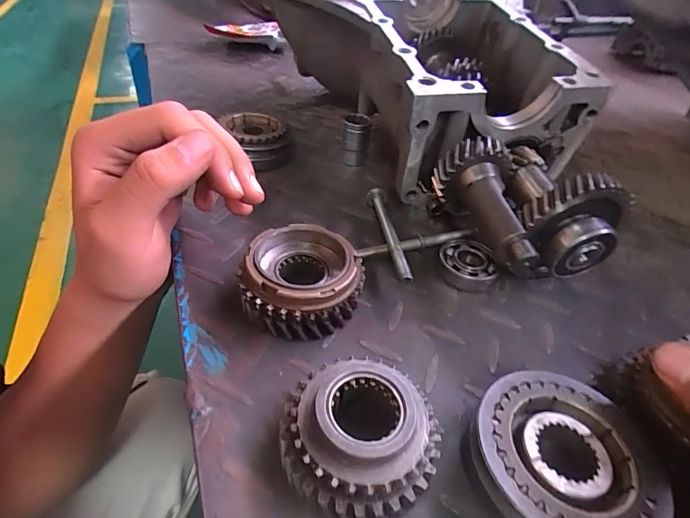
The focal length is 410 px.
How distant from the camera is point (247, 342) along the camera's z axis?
0.21 m

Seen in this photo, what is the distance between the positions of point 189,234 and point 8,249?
224.8 cm

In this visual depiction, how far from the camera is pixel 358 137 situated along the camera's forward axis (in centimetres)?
34.6

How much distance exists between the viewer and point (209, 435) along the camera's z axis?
17.0 centimetres

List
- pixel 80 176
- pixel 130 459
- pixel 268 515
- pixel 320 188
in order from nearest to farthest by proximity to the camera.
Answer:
pixel 268 515, pixel 80 176, pixel 320 188, pixel 130 459

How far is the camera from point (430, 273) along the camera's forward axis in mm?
261

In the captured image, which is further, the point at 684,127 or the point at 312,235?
the point at 684,127

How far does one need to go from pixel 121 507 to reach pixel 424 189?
0.38 m

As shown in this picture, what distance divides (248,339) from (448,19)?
31.9 centimetres

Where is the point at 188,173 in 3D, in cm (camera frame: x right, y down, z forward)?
(-7.1, -3.9, 18.5)

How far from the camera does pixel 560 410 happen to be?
0.565ft

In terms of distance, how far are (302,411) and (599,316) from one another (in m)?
0.19

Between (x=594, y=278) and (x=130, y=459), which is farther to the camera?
(x=130, y=459)

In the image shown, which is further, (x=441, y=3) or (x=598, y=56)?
(x=598, y=56)

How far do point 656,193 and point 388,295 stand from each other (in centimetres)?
30.1

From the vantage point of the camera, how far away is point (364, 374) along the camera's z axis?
16.8 cm

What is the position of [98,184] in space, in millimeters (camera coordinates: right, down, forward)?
(-125, -38, 207)

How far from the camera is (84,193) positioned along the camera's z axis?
20.5 centimetres

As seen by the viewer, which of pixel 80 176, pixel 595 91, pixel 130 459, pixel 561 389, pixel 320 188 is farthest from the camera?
pixel 130 459

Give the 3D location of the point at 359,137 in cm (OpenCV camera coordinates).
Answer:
(1.2, -10.3, 34.6)

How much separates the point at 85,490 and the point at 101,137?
0.32 m

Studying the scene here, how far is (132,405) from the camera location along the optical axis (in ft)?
1.31

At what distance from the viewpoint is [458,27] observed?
0.35 meters
